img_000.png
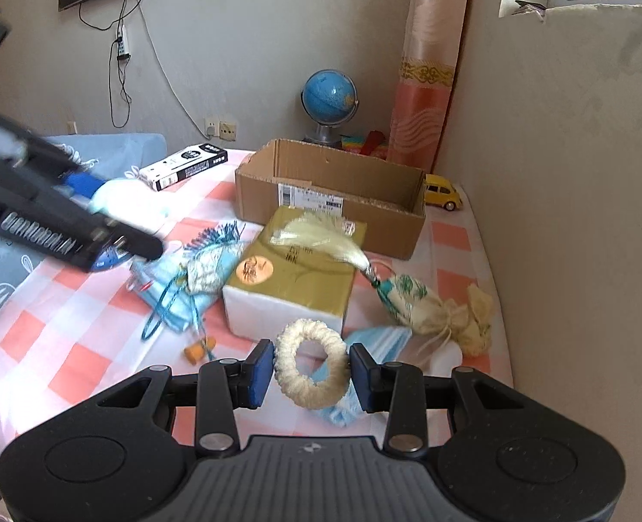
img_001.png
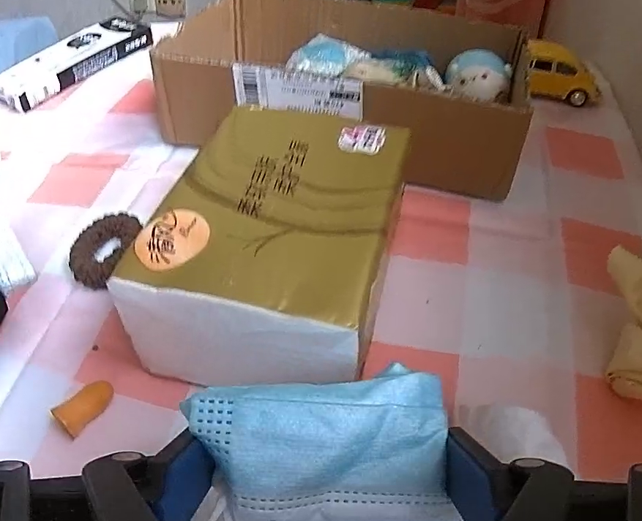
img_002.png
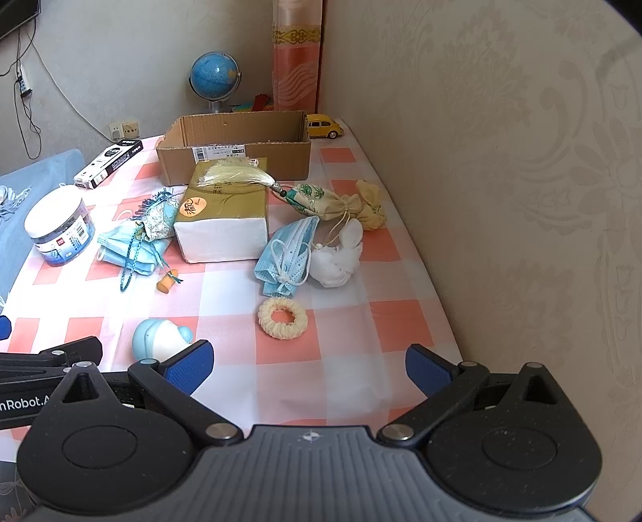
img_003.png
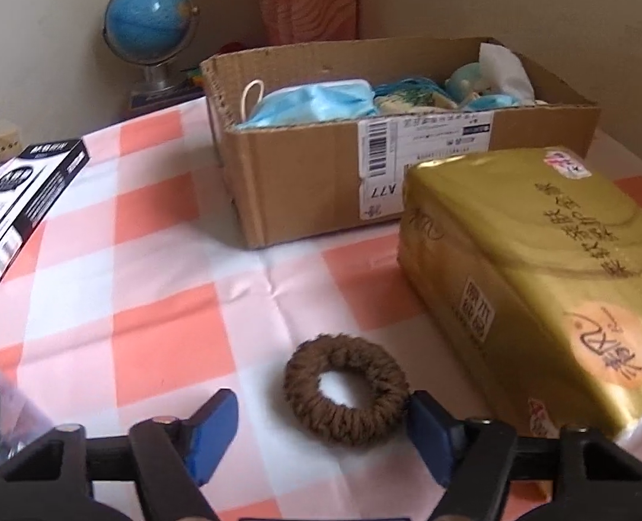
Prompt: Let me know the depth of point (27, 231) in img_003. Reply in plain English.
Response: The depth at point (27, 231) in img_003 is 0.254 m.

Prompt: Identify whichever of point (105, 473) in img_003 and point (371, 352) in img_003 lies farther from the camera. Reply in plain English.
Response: In terms of distance to the camera, between point (105, 473) in img_003 and point (371, 352) in img_003 the larger belongs to point (371, 352) in img_003.

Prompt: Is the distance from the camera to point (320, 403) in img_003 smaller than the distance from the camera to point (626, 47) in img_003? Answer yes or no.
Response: yes

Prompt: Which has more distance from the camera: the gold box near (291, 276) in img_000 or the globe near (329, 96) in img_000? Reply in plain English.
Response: Of the globe near (329, 96) in img_000 and the gold box near (291, 276) in img_000, the one with the larger depth is the globe.

